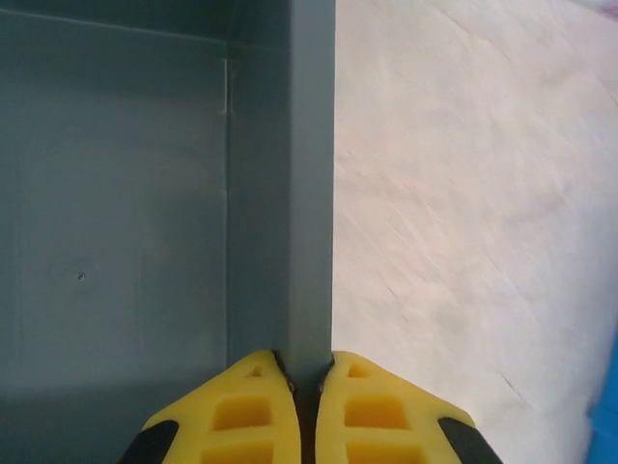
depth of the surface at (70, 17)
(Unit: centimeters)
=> Approximately 15.2 cm.
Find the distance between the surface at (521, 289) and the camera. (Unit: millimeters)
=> 244 mm or so.
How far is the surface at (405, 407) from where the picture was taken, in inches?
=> 2.5 in from the camera.
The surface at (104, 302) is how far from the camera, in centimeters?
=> It's roughly 15.8 cm from the lens.
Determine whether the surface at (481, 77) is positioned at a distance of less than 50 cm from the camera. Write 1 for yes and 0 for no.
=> 1
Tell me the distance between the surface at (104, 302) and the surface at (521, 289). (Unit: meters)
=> Roughly 0.241 m.
